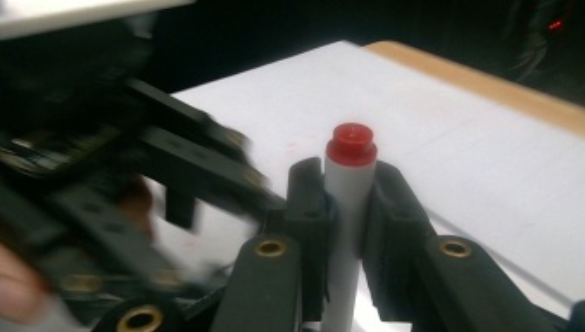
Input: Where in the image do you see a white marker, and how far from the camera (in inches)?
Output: (351, 175), 3 inches
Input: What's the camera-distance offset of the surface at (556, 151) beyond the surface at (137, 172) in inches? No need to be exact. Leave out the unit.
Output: 8
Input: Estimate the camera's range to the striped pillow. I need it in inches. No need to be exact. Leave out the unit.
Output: No striped pillow in this image
